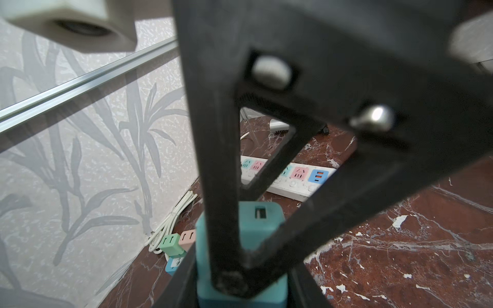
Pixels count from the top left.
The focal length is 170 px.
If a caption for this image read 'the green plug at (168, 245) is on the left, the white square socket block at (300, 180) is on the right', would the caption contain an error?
no
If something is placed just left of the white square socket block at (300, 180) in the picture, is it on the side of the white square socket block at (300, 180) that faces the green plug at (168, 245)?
yes
